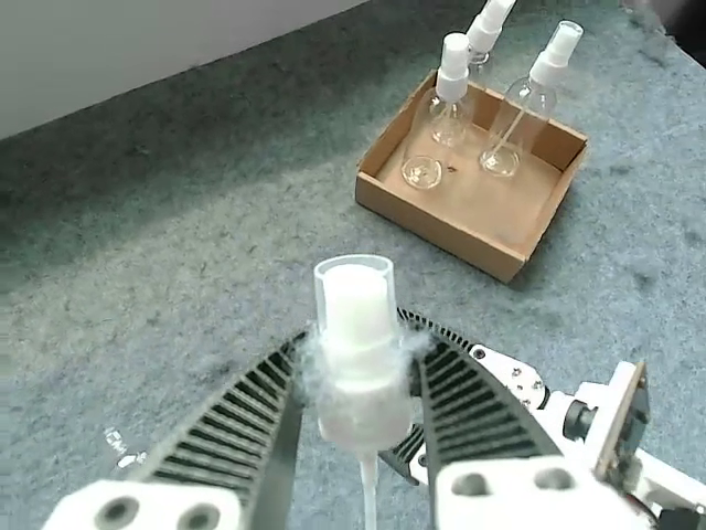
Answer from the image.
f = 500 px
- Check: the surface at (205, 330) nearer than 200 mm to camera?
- no
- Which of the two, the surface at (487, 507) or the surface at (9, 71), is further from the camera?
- From the camera's viewpoint, the farther of the surface at (487, 507) and the surface at (9, 71) is the surface at (9, 71).
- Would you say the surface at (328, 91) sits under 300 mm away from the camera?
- no
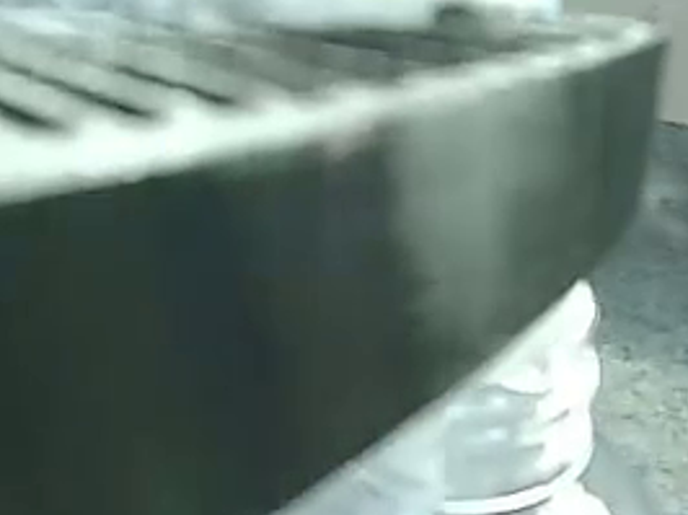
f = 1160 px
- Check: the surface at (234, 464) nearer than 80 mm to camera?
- yes
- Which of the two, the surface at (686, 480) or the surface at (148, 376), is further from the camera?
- From the camera's viewpoint, the farther of the surface at (686, 480) and the surface at (148, 376) is the surface at (686, 480).
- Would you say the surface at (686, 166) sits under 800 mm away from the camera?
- yes
